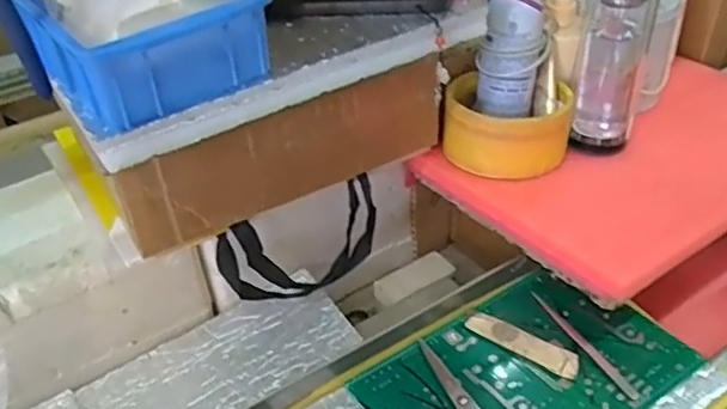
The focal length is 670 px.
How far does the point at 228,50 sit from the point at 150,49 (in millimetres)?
57

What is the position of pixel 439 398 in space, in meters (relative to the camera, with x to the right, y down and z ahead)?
(0.059, 0.150, 0.519)

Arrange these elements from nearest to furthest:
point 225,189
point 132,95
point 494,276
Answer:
point 132,95, point 225,189, point 494,276

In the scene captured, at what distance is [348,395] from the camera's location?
0.532 meters

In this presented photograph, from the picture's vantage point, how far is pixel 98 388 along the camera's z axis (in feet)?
2.017

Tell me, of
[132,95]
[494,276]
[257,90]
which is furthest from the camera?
[494,276]

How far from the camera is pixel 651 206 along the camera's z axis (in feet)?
1.984

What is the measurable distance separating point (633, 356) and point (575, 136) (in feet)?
0.820

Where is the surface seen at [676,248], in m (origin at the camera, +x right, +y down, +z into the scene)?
(0.260, 0.036, 0.559)

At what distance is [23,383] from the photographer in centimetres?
58.7

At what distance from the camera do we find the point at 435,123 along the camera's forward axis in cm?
64.0

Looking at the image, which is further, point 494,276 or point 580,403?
point 494,276

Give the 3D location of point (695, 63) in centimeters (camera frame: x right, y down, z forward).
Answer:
(39.4, -16.7, 79.7)

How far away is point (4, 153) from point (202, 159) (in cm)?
43.5

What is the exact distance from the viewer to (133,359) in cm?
63.4

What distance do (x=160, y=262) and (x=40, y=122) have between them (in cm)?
37.6

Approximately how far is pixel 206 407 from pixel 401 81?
0.335 meters

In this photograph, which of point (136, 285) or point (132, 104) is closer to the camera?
point (132, 104)

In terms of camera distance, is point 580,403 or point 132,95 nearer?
point 132,95

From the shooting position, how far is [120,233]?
0.585m

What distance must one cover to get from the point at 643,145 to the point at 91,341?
56.4cm

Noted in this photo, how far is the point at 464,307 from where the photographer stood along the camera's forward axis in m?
0.591

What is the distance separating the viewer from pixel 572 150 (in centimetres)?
68.3
